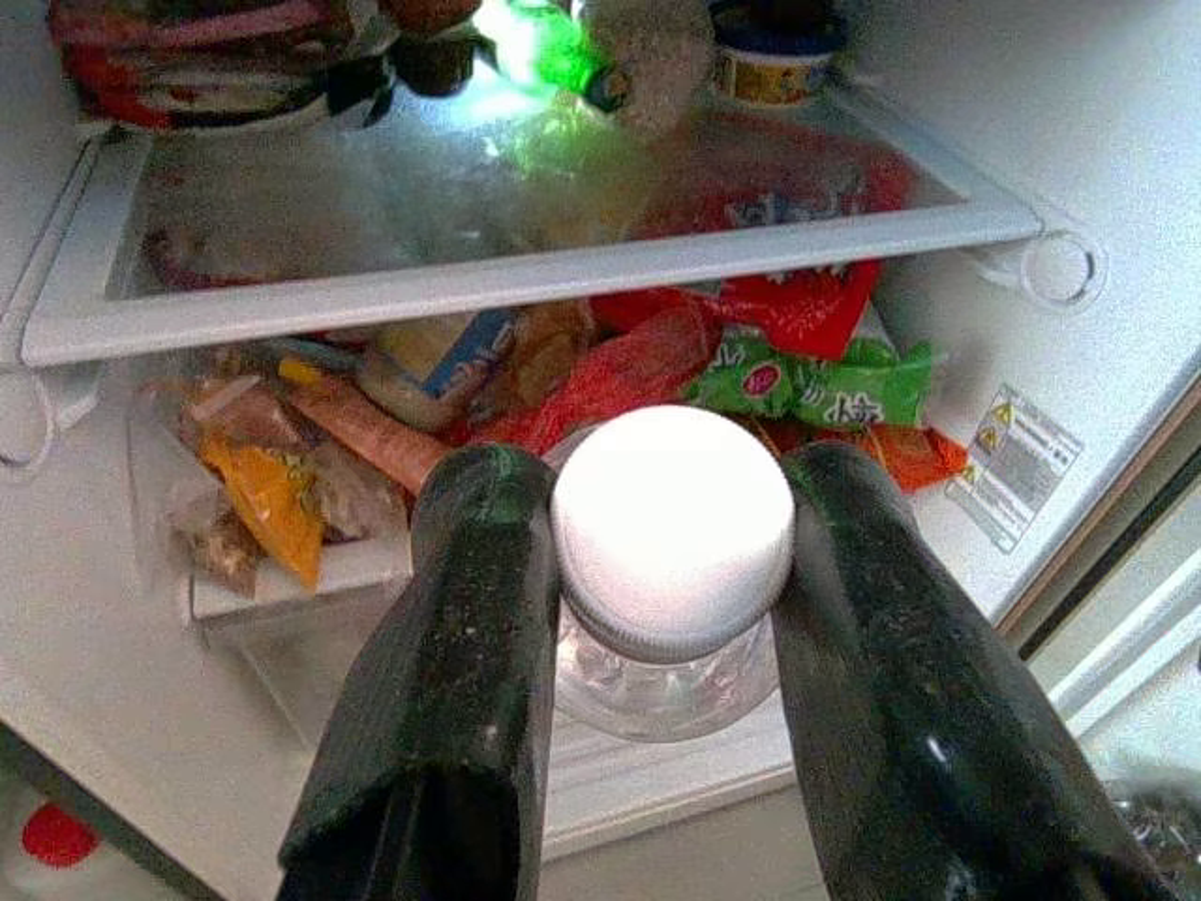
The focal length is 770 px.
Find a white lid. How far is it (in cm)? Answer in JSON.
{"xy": [668, 505], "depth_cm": 8.6}
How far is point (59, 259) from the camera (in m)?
0.372
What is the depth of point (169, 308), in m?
0.354
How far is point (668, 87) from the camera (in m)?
0.570
